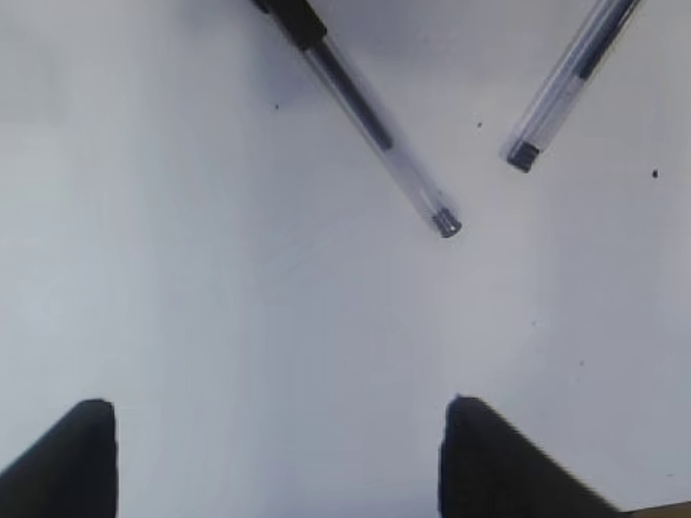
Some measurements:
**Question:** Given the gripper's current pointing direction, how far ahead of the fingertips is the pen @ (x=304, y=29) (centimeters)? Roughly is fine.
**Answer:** 14 cm

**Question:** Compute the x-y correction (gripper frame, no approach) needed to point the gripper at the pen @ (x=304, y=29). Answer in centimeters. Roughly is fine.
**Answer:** right by 1 cm, then up by 6 cm

